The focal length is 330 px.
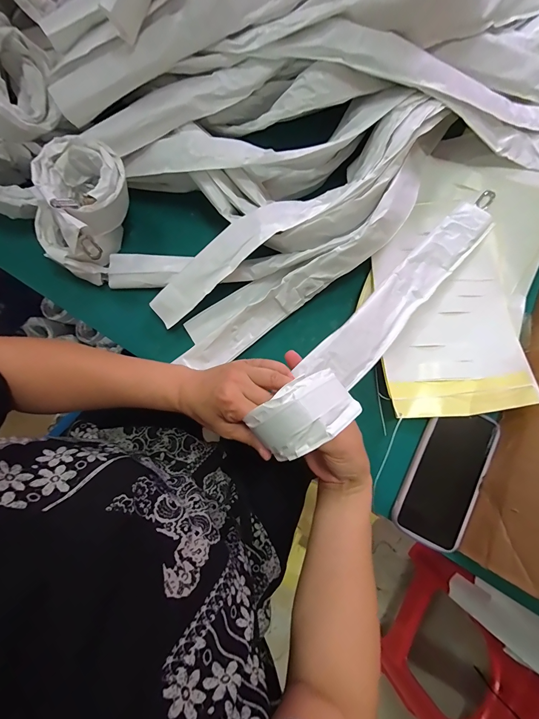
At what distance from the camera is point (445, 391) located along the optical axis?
0.408 meters

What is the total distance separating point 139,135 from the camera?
0.406 m

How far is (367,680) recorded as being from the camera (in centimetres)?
27.4

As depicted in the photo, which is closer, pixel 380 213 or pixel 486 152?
pixel 380 213

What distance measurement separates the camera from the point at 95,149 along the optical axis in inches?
14.95

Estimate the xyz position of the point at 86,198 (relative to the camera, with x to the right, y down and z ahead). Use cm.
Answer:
(-20.1, -17.7, 35.9)

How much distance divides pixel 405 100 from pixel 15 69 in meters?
0.478

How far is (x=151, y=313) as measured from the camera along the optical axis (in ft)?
1.419

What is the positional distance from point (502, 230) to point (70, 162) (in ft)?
1.887

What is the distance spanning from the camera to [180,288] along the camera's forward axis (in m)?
0.410

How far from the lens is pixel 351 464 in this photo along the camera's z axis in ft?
1.093

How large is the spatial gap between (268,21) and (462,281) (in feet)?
1.337

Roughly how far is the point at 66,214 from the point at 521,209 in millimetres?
576

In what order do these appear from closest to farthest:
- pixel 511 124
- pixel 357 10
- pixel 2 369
pixel 2 369
pixel 357 10
pixel 511 124

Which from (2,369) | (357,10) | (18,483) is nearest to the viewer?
(18,483)

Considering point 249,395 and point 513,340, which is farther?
point 513,340

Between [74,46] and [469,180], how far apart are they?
0.533 meters

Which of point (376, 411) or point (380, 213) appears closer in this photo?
point (380, 213)

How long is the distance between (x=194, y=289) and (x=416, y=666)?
1424mm

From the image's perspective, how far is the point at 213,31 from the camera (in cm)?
37.4

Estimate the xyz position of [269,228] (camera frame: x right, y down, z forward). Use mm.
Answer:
(0, -151, 377)

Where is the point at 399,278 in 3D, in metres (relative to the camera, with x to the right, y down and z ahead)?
(0.162, -0.100, 0.404)

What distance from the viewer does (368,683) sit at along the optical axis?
27.3 cm
